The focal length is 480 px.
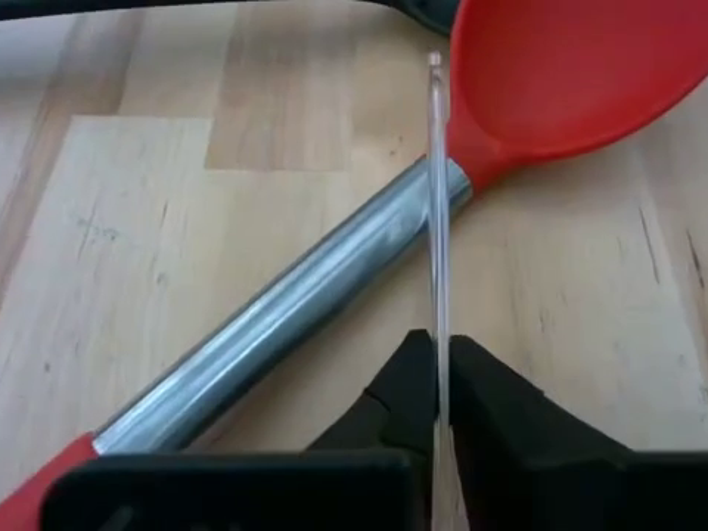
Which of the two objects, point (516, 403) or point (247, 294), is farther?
point (247, 294)

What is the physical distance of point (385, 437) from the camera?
0.201 ft

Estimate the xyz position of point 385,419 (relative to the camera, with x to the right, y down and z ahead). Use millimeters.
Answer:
(5, 21, 66)

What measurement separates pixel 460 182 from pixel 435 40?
0.224 ft

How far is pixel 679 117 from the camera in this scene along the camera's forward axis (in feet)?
0.495

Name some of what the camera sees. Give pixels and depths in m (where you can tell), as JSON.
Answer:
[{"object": "thin clear stick", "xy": [435, 221]}, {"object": "red spoon", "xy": [568, 74], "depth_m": 0.127}]

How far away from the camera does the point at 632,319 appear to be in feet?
0.400

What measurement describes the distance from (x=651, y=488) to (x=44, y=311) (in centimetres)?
13.9

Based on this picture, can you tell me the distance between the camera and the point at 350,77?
0.530 ft

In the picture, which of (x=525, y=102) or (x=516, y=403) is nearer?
(x=516, y=403)

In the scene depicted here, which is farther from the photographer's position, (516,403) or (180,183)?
(180,183)

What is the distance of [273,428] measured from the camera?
0.374 ft

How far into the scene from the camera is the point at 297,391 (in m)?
0.117

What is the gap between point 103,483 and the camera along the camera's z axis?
1.45 inches

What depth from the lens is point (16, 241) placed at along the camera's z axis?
0.454ft

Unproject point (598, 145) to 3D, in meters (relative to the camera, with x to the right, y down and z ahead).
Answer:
(0.066, -0.033, 0.124)

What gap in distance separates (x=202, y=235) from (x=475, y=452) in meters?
0.095

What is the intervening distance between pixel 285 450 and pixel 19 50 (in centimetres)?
16.2
